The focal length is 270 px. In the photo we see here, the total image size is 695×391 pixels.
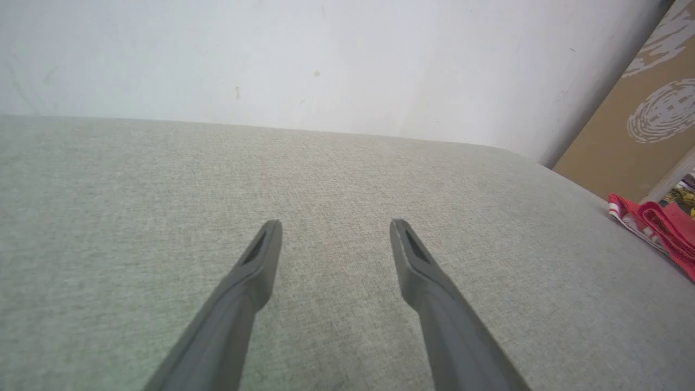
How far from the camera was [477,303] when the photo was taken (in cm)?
14.2

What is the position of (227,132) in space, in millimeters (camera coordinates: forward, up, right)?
(254, 73, -115)

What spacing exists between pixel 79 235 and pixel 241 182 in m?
0.09

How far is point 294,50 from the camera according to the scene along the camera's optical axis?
1.338 feet

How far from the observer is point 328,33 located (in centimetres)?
41.2

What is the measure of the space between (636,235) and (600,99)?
80.0cm

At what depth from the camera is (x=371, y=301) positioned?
0.13 metres

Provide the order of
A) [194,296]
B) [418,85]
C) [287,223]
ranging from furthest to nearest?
[418,85] > [287,223] > [194,296]

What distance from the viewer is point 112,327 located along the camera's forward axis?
90 mm

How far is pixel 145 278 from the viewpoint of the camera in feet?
0.35

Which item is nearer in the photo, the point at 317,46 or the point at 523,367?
the point at 523,367

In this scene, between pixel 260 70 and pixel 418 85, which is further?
pixel 418 85

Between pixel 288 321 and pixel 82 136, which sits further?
pixel 82 136

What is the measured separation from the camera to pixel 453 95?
1.913 ft

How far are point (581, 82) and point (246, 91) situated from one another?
89.9 centimetres

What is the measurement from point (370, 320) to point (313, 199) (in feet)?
0.30

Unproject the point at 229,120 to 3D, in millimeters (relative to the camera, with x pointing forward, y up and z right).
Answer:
(437, 144, -195)

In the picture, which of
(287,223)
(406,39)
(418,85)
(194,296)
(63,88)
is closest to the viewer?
(194,296)

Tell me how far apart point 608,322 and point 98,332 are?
0.876 feet

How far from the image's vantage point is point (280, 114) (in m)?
0.46

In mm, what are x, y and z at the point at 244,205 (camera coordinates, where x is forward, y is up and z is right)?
(161, 1, -62)

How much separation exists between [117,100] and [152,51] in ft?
0.29

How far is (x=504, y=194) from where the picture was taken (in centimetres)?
28.6
